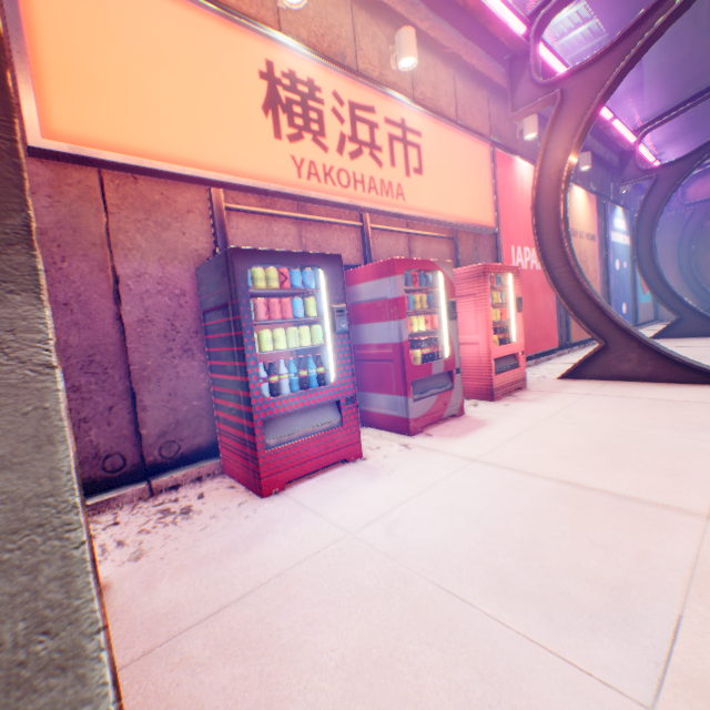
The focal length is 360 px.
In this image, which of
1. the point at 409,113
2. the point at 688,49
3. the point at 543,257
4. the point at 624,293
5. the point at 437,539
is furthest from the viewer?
the point at 688,49

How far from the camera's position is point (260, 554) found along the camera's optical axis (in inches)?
85.9

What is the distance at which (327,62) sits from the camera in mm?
4535

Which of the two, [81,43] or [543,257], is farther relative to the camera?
[543,257]

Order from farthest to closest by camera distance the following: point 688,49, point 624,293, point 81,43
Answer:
point 688,49, point 624,293, point 81,43

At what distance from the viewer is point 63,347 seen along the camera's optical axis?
9.59 ft

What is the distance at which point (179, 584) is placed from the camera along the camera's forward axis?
1984 mm

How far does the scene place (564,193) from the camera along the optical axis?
6.07 meters

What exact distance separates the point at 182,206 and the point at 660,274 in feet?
42.4

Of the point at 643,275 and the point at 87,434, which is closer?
the point at 87,434

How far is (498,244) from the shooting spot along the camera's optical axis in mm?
7320

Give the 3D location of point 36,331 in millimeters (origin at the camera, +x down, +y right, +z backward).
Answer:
(-97, -1301, -1448)

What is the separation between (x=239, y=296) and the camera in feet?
9.16

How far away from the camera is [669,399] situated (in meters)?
4.48

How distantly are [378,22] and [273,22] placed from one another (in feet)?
6.50

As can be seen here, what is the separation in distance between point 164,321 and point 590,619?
146 inches

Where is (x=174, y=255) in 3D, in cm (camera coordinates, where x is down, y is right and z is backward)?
(-97, -177, -348)

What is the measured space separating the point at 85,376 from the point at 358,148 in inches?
159

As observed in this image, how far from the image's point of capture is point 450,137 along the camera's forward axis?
5.95 m

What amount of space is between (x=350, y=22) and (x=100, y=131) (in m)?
3.94

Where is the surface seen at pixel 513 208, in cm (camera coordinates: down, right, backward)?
(-317, 341, -765)

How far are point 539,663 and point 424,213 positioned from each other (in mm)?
5345

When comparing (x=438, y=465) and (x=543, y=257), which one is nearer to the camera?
(x=438, y=465)
